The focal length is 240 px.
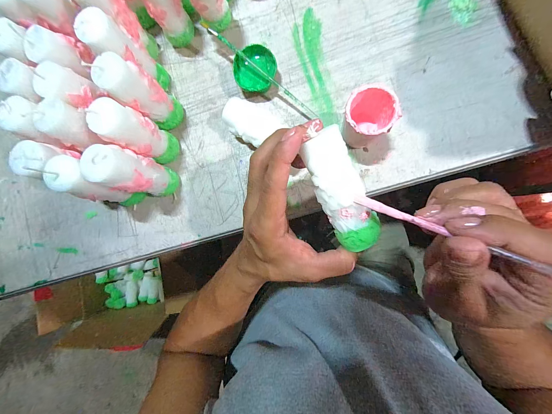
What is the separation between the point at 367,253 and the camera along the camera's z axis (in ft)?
1.57

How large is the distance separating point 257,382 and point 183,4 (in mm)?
448

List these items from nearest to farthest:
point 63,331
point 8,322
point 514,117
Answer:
point 514,117 → point 63,331 → point 8,322

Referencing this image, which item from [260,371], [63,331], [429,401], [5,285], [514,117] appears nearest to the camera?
[429,401]

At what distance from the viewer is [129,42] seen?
268 millimetres

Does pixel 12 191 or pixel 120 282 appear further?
pixel 120 282

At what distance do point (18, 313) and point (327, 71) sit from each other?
73.53 inches

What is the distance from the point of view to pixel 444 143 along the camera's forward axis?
0.937 ft

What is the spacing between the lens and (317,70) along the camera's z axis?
0.31 m

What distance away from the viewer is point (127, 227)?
33.4 centimetres

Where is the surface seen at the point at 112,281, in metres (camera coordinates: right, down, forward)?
(-0.730, 0.330, 1.060)

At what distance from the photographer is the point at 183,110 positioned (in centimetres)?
32.9

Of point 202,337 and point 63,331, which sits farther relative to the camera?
point 63,331

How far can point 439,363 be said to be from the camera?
0.23 metres

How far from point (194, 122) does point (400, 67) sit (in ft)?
0.91

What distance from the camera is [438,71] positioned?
289 millimetres

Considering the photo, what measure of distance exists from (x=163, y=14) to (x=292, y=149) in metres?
0.27

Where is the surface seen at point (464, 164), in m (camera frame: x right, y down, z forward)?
(0.224, -0.051, 0.283)

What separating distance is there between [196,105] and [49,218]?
0.28 meters

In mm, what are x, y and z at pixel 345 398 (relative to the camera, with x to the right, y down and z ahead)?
(58, 161, 200)

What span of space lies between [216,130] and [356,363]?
12.29 inches

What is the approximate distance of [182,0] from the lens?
0.31 meters

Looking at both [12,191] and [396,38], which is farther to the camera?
[12,191]
